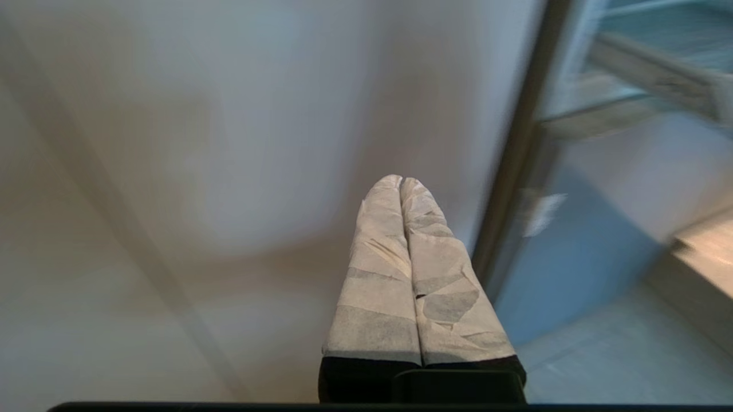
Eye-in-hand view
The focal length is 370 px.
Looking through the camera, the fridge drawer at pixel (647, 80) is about 489 mm away.
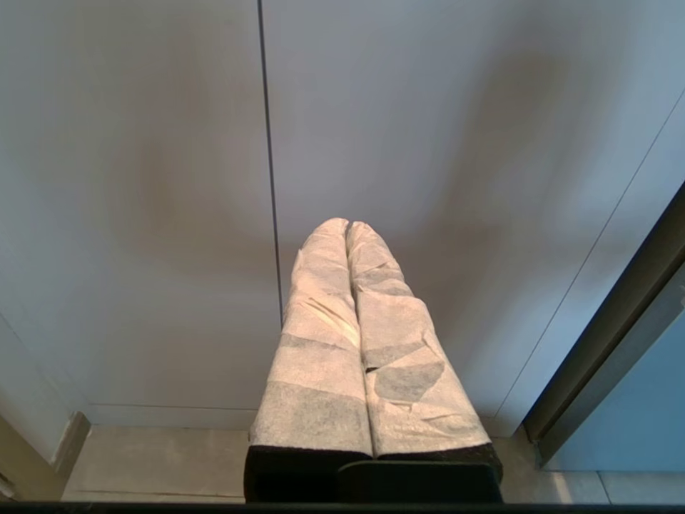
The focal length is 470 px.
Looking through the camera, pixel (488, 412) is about 1059 mm away.
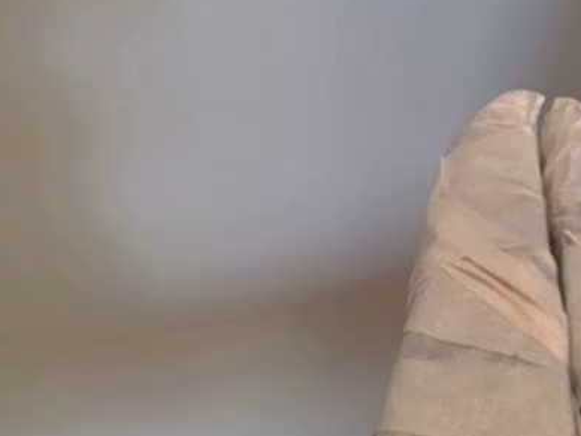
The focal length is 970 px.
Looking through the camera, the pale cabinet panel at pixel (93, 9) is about 376 mm away.
